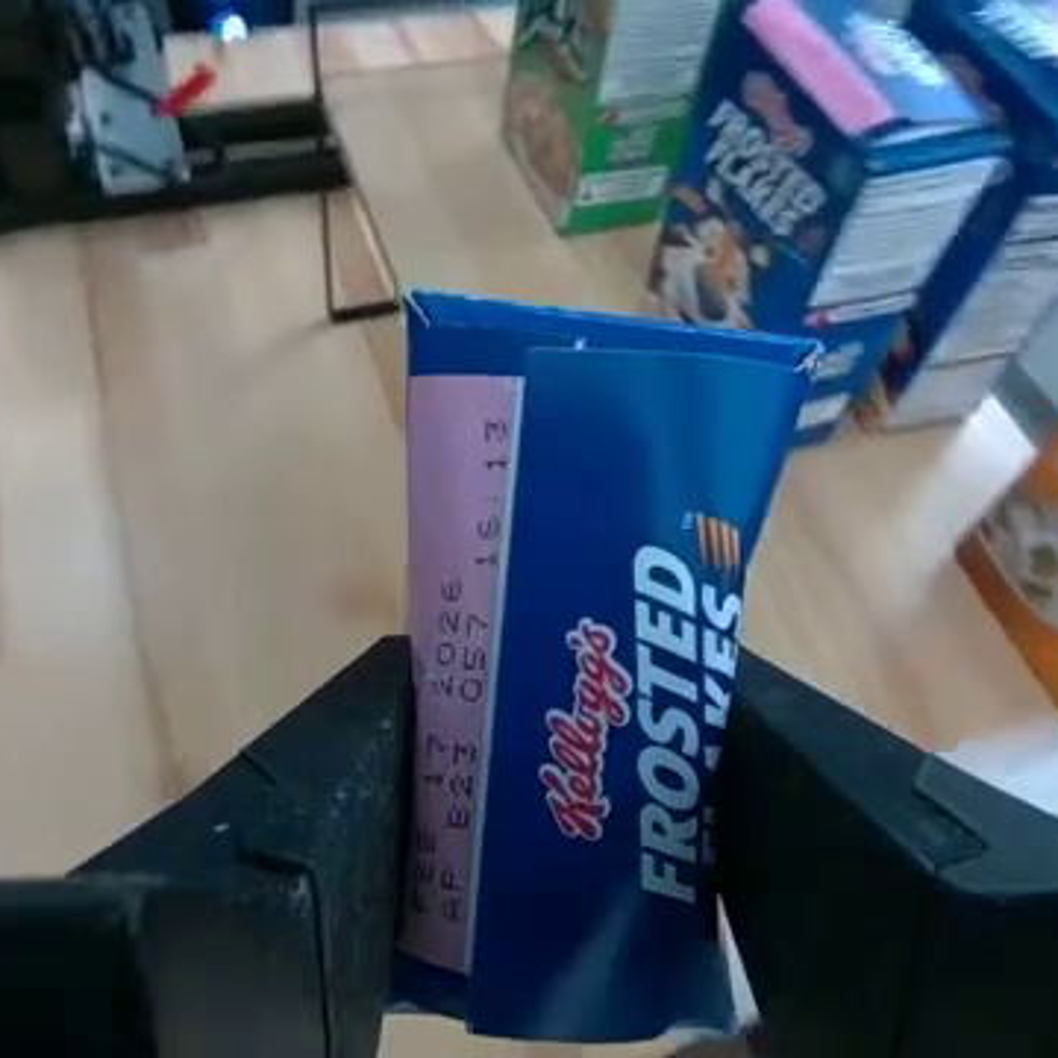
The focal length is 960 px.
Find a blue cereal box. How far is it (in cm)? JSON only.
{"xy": [844, 148], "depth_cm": 22.5}
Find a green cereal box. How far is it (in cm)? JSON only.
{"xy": [609, 54], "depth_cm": 31.4}
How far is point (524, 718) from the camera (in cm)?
8.7
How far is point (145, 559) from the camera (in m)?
0.450
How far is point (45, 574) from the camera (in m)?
0.440
